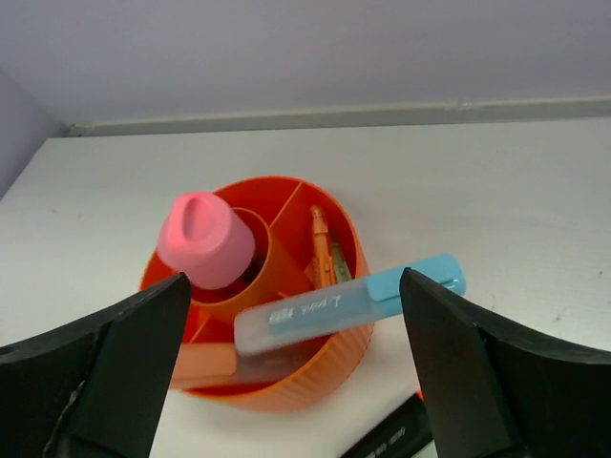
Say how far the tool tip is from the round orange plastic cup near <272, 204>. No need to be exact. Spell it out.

One hundred forty-five millimetres.

